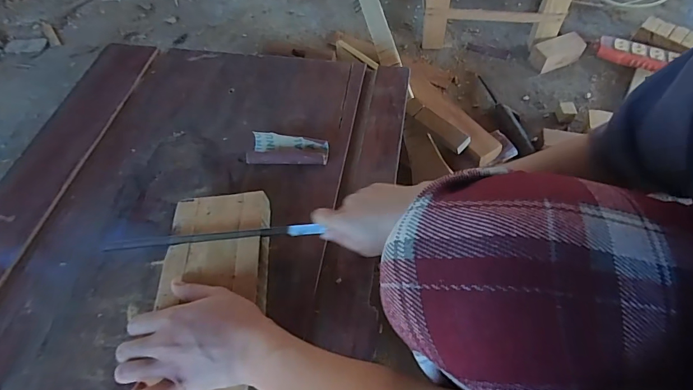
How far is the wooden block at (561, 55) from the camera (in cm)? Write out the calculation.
Edges: (529, 62), (586, 43)
True span ≈ 13.7 cm
Span in the image = √((586 - 529)² + (62 - 43)²) = 60 px
Focal length ≈ 400 px
Depth = focal length · true span / span in the image = 400 · 13.7 / 60 = 91.3 cm
